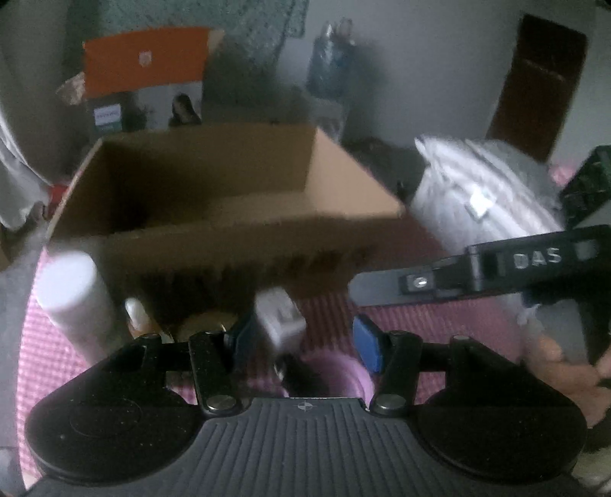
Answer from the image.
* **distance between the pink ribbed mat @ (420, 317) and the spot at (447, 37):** 229.5 cm
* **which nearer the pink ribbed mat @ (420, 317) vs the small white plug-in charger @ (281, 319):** the small white plug-in charger
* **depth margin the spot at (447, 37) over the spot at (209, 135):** 118.7 cm
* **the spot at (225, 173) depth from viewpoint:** 37.4 cm
